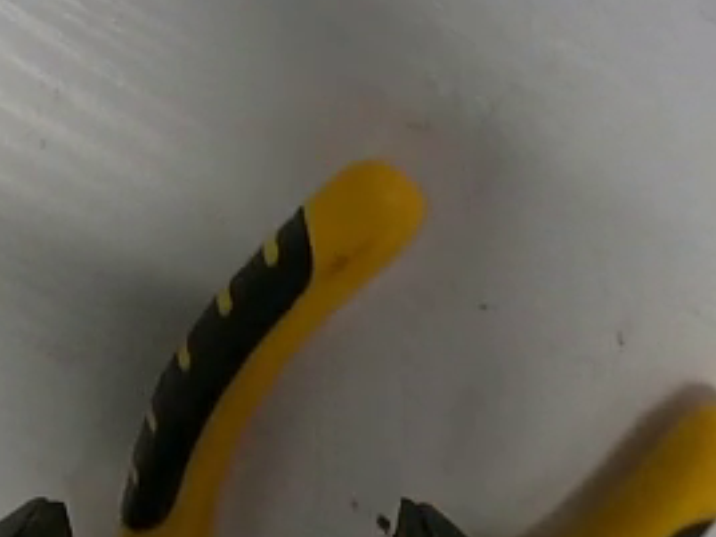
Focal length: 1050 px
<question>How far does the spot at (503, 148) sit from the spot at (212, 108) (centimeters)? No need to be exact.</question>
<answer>4cm</answer>
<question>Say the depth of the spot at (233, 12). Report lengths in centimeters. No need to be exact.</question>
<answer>12cm</answer>
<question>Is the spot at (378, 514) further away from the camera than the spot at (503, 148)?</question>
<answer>yes</answer>
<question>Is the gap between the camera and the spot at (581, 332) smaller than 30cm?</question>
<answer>yes</answer>
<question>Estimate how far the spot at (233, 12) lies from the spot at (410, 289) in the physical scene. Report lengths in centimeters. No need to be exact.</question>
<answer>4cm</answer>
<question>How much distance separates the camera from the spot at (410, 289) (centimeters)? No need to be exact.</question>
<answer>14cm</answer>
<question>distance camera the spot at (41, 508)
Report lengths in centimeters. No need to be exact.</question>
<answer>13cm</answer>
